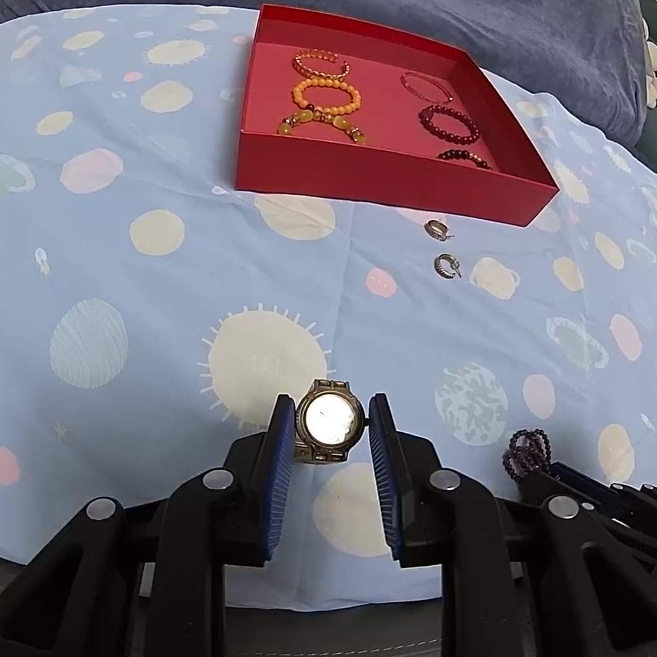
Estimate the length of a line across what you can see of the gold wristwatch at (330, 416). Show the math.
True size: about 2.8 cm
Opposite edges: (328, 463), (332, 380)
Size in pixels = sqrt((332 - 328)^2 + (463 - 380)^2) = 83 px
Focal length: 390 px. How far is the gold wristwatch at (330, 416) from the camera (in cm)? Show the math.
Distance = focal length * true size / size in pixels = 390 * 2.8 / 83 = 13.2 cm
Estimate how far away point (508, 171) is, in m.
0.323
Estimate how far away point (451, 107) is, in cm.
37.9
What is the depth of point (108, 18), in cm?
34.8
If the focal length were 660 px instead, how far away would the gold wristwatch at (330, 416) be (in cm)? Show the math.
Distance = focal length * true size / size in pixels = 660 * 2.8 / 83 = 22.3 cm
